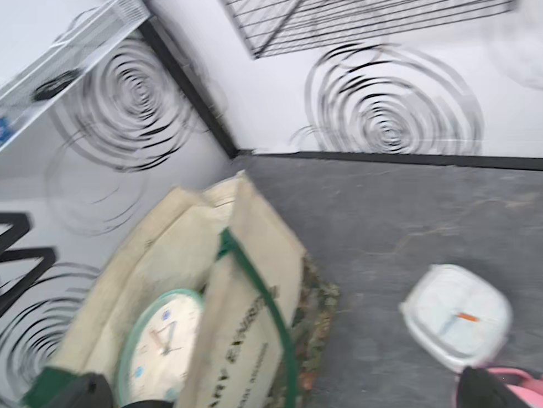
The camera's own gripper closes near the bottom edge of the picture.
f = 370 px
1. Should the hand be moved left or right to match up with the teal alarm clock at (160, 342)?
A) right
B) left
B) left
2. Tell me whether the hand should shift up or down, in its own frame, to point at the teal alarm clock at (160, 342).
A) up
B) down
B) down
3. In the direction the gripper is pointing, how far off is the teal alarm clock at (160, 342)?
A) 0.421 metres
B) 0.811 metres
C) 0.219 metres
C) 0.219 metres
